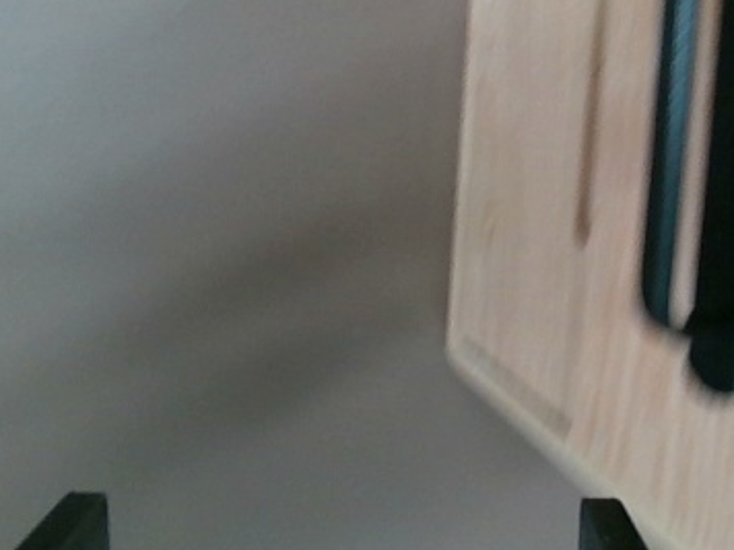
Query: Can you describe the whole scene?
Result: A plain grey surface with soft shadows fills the left and middle of the view. On the right is a light wooden object with a groove in it and black and dark teal parts on its face. Two dark gripper tips poke in at the bottom corners, and the image is blurry.
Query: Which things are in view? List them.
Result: A pale wooden object, black and teal parts on it, a grey surface and two dark gripper tips.
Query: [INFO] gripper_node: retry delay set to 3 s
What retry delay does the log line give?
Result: 3 s
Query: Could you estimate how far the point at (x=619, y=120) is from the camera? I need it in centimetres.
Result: Approximately 33.0 cm
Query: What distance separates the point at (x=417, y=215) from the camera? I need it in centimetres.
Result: Approximately 50.6 cm
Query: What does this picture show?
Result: It shows a blurry close view of a pale wooden object with dark parts on it, against a plain grey surface.
